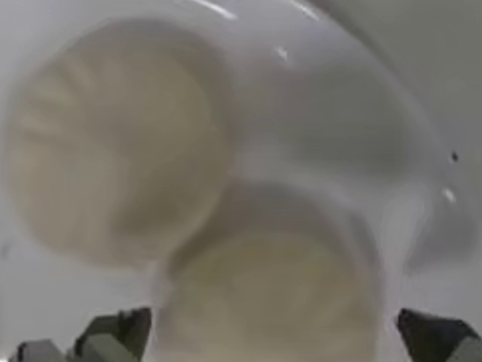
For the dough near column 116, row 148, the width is 8 cm.
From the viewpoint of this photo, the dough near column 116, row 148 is 24 cm away.
